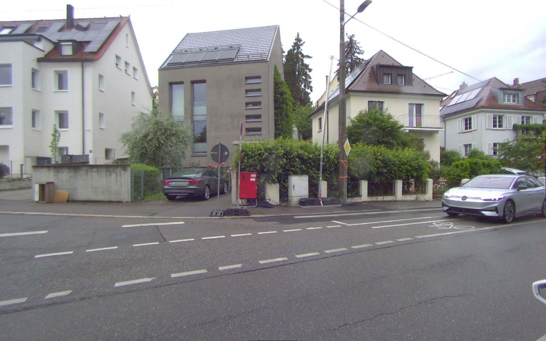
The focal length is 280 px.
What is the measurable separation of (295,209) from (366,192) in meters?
4.82

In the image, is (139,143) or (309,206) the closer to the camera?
(309,206)

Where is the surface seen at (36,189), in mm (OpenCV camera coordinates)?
(-9689, 683, 11373)

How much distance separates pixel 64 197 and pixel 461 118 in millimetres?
38681

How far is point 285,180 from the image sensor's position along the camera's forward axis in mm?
11732

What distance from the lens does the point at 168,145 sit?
49.0 feet

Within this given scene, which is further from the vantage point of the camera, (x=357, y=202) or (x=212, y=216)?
(x=357, y=202)

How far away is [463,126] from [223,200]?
128 feet

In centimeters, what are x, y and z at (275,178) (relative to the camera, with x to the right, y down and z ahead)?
(0, 22, 1175)

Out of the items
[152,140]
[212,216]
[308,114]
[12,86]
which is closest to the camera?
[212,216]

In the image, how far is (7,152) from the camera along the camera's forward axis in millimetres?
21121

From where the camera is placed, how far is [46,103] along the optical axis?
71.9 ft

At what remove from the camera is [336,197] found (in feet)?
41.4

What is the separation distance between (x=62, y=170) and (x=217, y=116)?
9391 mm

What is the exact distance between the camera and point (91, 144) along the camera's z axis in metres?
21.9

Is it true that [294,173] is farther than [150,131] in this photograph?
No

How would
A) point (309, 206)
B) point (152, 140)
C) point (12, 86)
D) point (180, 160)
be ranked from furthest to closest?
point (12, 86), point (180, 160), point (152, 140), point (309, 206)

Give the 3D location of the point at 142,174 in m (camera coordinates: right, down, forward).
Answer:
(-6.07, 0.08, 12.77)

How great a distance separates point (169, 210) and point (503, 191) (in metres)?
10.9

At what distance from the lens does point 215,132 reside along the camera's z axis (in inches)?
744

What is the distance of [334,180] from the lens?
41.9ft

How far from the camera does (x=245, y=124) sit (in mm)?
18533

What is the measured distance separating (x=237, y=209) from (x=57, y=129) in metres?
20.9
